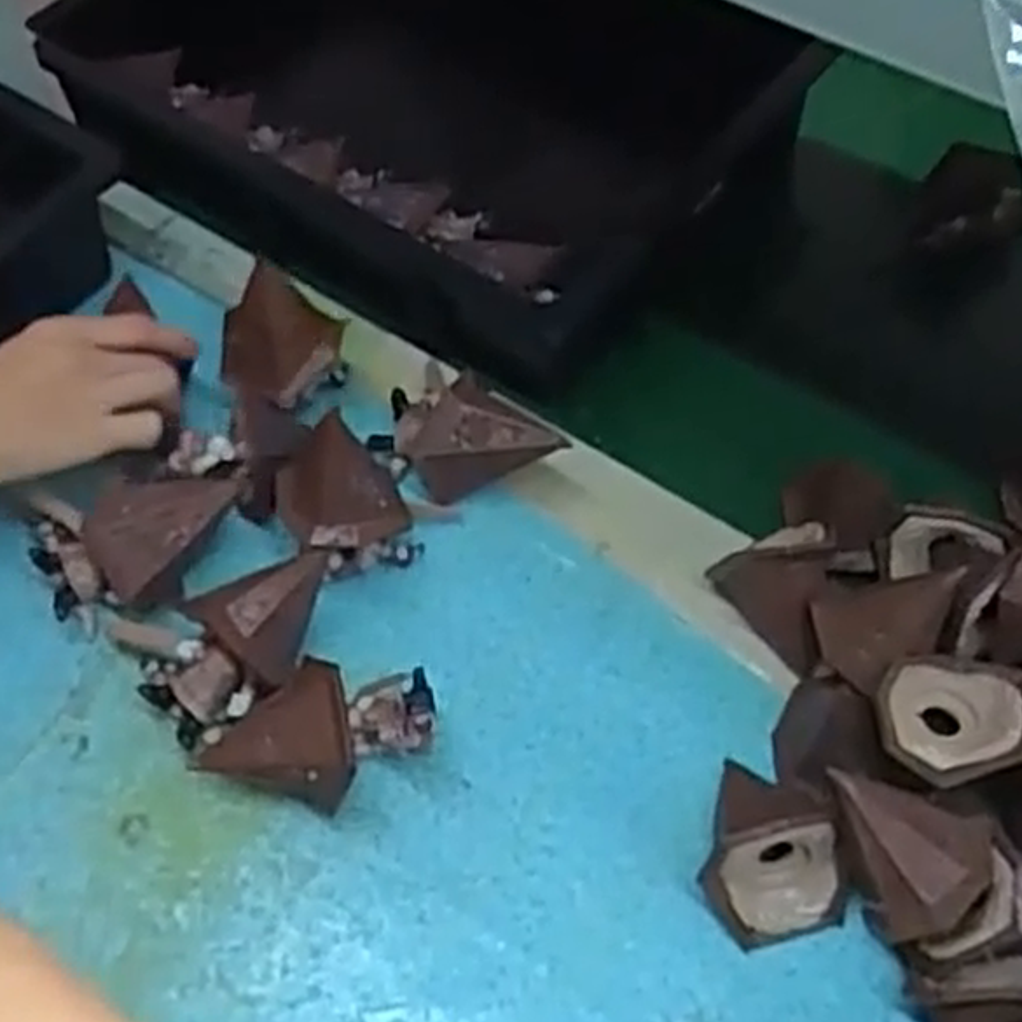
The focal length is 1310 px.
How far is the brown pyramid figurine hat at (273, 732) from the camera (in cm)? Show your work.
Endpoints: (193, 754), (356, 754)
Actual size ≈ 7.2 cm
Size in pixels = 356 - 193 = 163 px
Distance = focal length · actual size / size in pixels = 1310 · 7.2 / 163 = 57.9 cm
